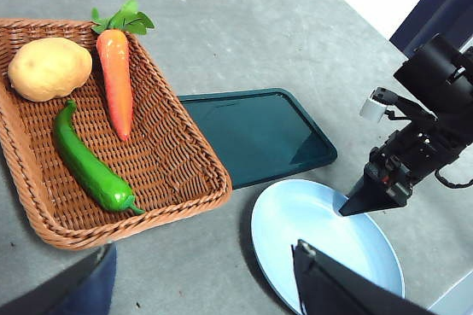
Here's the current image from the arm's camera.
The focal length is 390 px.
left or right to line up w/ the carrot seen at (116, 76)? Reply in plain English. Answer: In the photo, the carrot seen at (116, 76) is found to the left of the gripper.
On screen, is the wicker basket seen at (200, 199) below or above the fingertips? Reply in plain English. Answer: The wicker basket seen at (200, 199) appears above the fingertips in the photo.
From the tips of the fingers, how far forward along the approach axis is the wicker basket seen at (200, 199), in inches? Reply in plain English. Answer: The axial distance from the jaws to the wicker basket seen at (200, 199) is 9.1 in.
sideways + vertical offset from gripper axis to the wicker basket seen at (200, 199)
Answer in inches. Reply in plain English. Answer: The sideways and vertical offset from the gripper's axis to the wicker basket seen at (200, 199) is 0.2 in to the left and 3.2 in down.
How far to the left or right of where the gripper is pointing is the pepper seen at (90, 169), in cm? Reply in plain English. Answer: Lining my fingers up with the pepper seen at (90, 169) takes a sideways move of 11.2 cm to the left.
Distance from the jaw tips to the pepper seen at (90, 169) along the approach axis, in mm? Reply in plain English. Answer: The gripper's remaining advance to be level with the pepper seen at (90, 169) is 241 mm.
